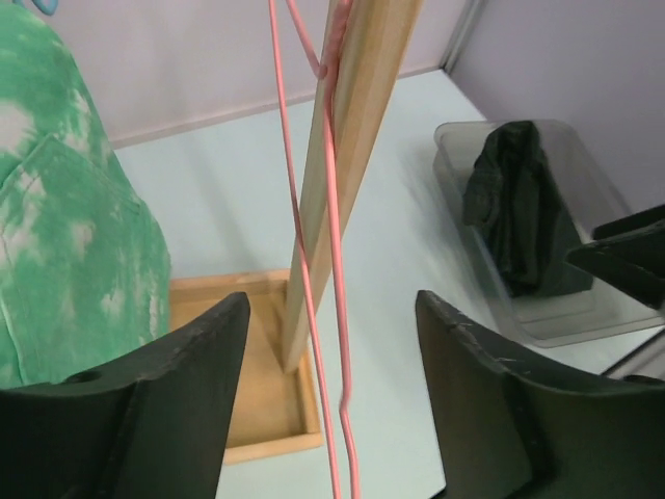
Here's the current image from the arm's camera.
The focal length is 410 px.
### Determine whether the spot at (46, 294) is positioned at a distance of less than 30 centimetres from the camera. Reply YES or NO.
YES

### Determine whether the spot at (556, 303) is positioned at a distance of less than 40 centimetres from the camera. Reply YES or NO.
NO

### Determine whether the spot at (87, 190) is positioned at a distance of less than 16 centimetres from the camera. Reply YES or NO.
NO

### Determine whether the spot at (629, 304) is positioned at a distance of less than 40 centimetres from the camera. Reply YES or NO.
NO

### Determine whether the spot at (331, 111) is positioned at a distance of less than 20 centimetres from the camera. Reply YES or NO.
YES

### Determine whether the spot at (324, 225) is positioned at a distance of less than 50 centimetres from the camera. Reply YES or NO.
YES

